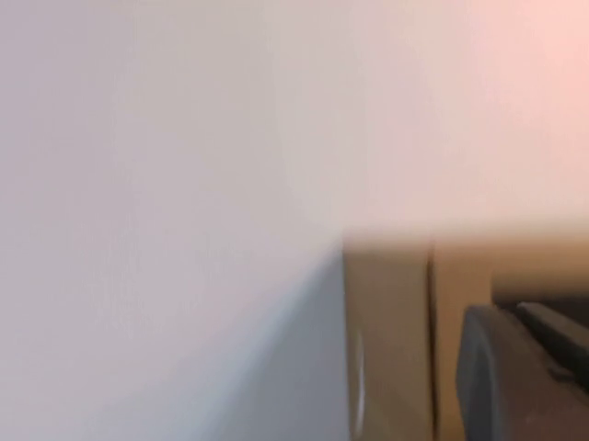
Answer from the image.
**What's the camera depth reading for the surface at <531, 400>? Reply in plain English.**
8.0 cm, roughly.

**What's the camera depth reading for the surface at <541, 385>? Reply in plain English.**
8.4 cm, roughly.

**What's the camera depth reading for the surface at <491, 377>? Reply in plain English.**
9.1 cm, roughly.

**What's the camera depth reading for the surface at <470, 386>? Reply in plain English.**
10.8 cm, roughly.

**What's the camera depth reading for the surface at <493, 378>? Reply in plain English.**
9.0 cm, roughly.

